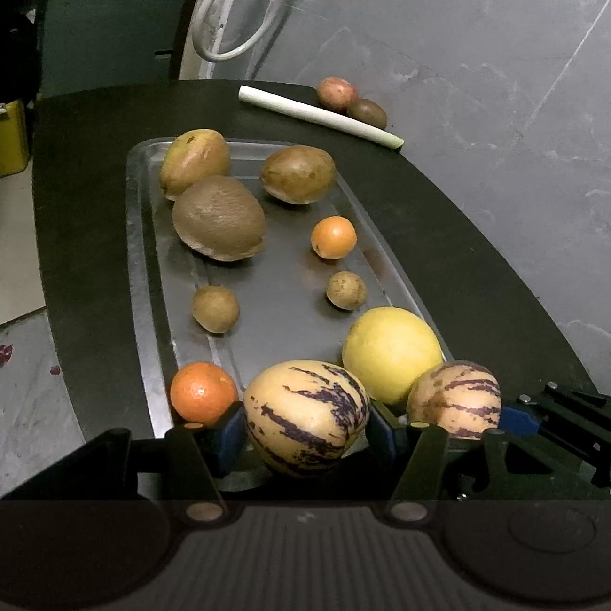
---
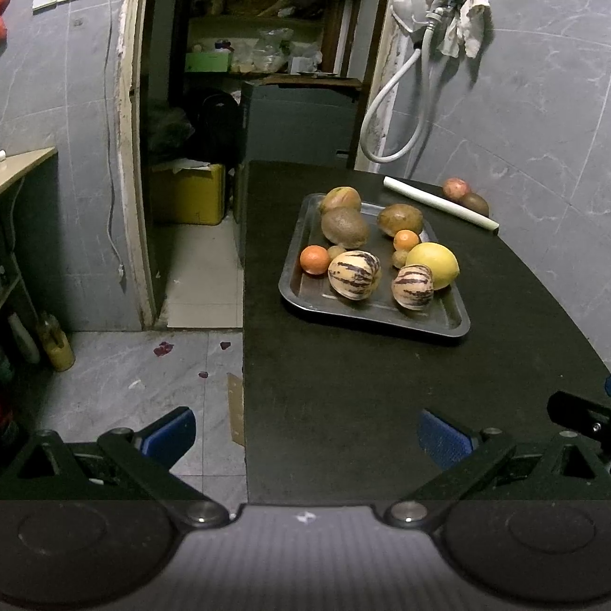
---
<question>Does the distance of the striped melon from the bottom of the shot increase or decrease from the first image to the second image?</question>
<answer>increase</answer>
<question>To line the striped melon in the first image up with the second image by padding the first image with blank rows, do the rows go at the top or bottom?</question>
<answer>bottom</answer>
